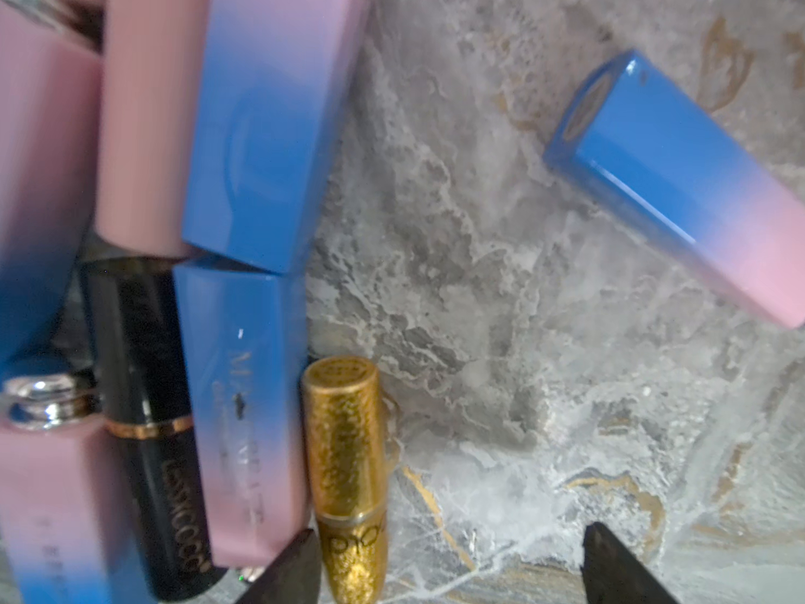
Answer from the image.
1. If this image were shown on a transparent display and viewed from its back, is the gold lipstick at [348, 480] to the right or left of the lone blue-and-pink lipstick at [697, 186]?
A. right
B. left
A. right
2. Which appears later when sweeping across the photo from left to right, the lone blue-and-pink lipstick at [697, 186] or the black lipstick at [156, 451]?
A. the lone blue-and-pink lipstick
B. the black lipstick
A. the lone blue-and-pink lipstick
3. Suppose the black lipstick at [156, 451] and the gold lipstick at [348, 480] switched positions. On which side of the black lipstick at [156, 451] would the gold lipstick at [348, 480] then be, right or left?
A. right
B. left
B. left
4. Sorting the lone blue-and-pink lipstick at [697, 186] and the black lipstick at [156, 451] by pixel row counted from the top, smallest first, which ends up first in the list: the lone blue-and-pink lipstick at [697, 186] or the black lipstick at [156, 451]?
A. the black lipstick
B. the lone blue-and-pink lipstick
B. the lone blue-and-pink lipstick
